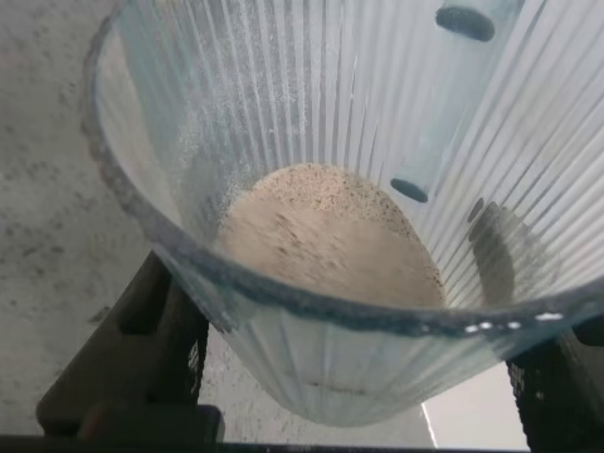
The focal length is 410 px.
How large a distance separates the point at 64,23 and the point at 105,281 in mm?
117

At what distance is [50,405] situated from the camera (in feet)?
0.212

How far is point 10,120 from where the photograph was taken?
0.164 m

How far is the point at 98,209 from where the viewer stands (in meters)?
0.193

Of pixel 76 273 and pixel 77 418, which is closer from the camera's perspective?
pixel 77 418

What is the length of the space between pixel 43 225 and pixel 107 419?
0.456ft

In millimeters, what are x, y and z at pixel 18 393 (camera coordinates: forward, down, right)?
(161, 65, -111)

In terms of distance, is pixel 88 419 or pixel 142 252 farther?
pixel 142 252

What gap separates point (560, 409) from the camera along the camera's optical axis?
0.074m

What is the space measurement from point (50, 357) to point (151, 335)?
12.5 cm

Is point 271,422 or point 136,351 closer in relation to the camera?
point 136,351

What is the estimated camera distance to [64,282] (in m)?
0.178

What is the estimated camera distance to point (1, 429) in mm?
156

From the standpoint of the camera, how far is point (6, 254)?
16.1 cm

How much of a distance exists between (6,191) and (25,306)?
0.150ft

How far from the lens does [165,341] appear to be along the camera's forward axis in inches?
3.02

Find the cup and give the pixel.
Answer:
[419, 214]

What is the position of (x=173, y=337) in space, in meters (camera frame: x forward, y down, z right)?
(0.078, 0.021, -0.024)
